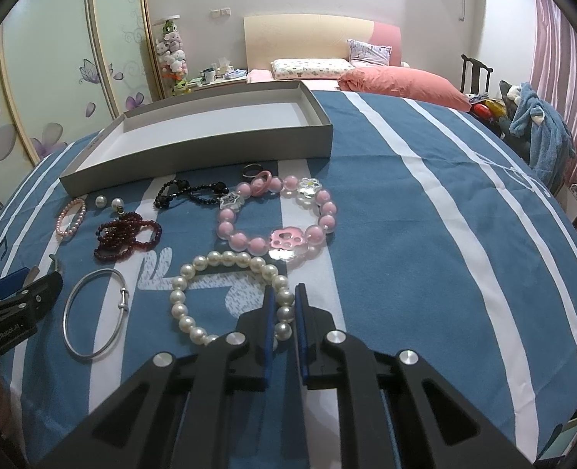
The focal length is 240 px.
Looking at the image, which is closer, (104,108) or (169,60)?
(104,108)

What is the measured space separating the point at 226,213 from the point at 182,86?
82.85 inches

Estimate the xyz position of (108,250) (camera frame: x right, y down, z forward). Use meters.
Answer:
(-0.143, 0.012, 0.149)

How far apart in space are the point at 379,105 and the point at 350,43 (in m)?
1.935

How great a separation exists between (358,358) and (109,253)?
18.5cm

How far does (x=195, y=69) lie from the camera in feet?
5.412

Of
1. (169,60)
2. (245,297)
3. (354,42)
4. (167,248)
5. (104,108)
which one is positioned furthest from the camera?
(354,42)

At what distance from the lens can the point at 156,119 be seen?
318mm

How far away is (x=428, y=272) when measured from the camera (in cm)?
13.2

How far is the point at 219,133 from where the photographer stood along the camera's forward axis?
10.30 inches

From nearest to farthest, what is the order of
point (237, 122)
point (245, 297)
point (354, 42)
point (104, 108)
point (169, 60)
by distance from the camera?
point (245, 297), point (237, 122), point (104, 108), point (169, 60), point (354, 42)

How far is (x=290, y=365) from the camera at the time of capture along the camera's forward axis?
103 millimetres

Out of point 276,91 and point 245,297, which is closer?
point 245,297

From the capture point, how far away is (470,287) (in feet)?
0.399

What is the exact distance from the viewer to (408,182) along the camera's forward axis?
0.192m

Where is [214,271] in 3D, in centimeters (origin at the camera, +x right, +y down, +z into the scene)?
(-4.5, 2.3, 13.9)

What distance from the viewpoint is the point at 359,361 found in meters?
0.061

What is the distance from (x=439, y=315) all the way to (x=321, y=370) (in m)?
0.095

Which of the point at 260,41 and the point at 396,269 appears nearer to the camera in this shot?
the point at 396,269

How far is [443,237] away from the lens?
0.492ft

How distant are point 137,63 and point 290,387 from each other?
220.0 cm

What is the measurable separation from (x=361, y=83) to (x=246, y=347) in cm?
126.0

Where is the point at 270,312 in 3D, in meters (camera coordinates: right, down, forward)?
(-0.007, 0.031, 0.091)
